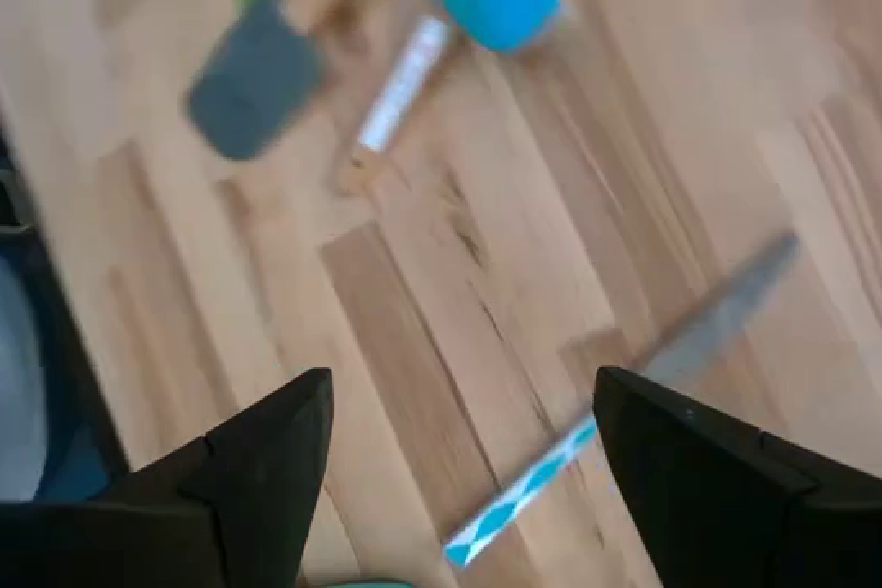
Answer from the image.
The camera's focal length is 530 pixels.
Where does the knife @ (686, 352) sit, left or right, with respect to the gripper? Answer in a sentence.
To center on the knife @ (686, 352), the arm must translate right.
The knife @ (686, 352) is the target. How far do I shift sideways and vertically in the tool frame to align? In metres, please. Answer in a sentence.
The alignment correction needed for the knife @ (686, 352) in the gripper's frame is 0.115 metres right and 0.057 metres down.
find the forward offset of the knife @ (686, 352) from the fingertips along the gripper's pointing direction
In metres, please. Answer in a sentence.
Measured along the approach axis, the fingertips are short of the knife @ (686, 352) by 0.130 metres.
